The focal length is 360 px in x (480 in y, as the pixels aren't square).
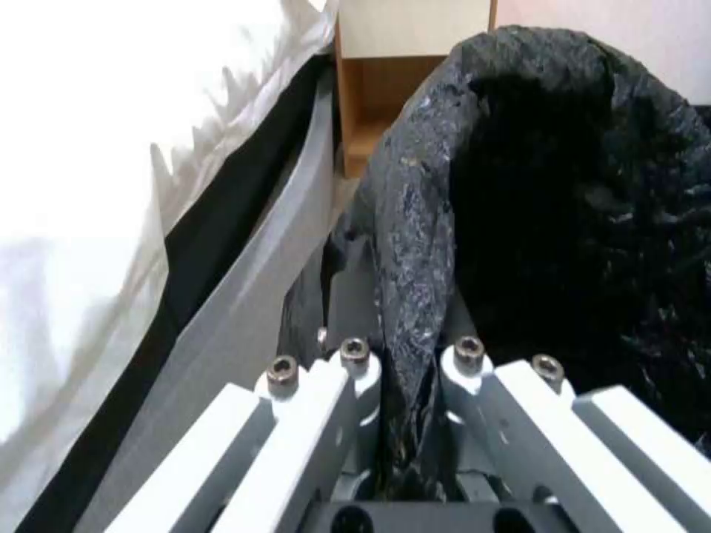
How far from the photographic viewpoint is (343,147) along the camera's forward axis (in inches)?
44.10

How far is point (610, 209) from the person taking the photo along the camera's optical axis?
0.567 ft

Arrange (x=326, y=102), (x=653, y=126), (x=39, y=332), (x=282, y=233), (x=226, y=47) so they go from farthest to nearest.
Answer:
(x=326, y=102) → (x=282, y=233) → (x=226, y=47) → (x=39, y=332) → (x=653, y=126)

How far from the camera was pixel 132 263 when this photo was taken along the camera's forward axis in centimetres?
30.6

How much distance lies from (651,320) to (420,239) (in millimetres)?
157

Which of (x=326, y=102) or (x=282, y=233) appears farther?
(x=326, y=102)

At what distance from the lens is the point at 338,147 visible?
1128 mm

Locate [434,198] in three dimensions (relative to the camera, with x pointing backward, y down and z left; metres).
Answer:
(-0.109, -0.015, -0.024)

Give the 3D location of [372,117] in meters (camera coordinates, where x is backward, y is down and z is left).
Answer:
(-1.229, -0.379, -0.065)

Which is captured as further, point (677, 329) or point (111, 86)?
point (111, 86)

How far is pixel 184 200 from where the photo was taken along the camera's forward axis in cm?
41.6

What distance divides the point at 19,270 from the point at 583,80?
0.321m

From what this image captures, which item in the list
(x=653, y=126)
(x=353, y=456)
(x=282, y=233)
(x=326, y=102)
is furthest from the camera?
(x=326, y=102)

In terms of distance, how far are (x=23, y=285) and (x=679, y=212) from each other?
0.369 m

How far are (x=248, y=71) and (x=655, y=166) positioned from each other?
0.508 m

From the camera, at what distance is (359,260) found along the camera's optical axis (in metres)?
0.118

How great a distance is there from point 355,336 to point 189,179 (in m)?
0.379

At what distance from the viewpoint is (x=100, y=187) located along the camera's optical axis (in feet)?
0.900

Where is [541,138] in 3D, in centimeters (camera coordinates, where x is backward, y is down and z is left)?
(-15.9, -4.2, -8.3)

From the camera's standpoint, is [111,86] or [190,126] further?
[190,126]

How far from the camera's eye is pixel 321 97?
103.0 cm

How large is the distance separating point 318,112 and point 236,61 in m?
0.506

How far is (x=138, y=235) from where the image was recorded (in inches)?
12.15
